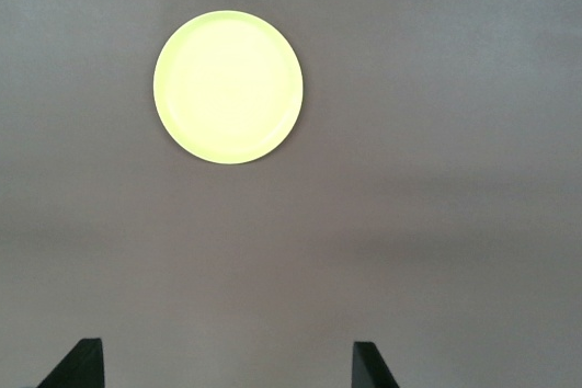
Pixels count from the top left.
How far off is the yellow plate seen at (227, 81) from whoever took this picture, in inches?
21.2 inches

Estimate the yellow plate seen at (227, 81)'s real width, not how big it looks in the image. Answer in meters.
0.186 meters

